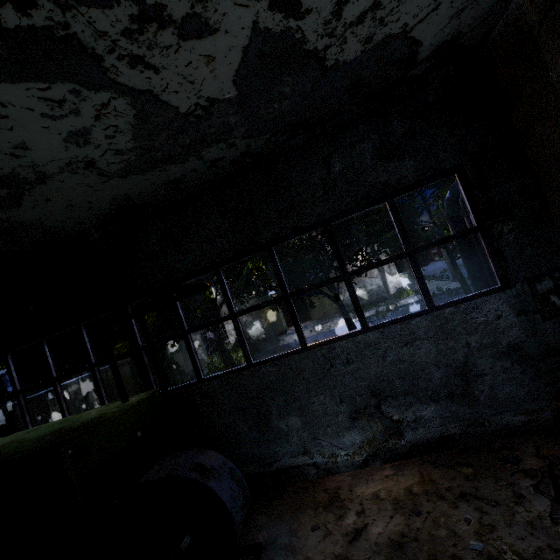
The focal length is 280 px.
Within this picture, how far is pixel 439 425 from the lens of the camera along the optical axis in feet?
17.8

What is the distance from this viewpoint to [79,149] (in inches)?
160

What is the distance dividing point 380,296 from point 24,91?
2745cm

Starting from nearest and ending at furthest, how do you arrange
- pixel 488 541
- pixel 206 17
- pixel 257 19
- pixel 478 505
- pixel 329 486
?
pixel 206 17 < pixel 257 19 < pixel 488 541 < pixel 478 505 < pixel 329 486

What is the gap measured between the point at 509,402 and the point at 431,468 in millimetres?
1887

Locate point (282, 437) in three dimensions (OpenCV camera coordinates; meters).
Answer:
(0.05, 3.43, 6.08)

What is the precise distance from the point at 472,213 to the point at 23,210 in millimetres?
8222

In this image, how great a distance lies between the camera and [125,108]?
12.1ft

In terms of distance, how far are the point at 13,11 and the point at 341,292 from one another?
1069 inches

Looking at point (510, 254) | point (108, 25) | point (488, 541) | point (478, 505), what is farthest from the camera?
point (510, 254)

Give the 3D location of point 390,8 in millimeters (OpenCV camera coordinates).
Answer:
(1421, -3489, 3596)

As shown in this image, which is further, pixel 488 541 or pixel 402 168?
pixel 402 168

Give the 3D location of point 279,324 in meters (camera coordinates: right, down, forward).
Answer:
(-0.04, 4.51, 28.59)

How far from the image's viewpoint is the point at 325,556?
4207 millimetres

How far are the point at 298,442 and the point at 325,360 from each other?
1.88 m

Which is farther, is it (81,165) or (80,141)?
(81,165)

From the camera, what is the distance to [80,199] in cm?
532

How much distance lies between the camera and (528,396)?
5094 mm

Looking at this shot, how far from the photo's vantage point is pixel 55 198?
5.00m

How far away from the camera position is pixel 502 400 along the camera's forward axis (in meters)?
5.18

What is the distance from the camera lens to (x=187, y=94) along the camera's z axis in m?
3.79

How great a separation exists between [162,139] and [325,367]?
5163 mm

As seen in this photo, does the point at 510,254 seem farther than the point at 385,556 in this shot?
Yes
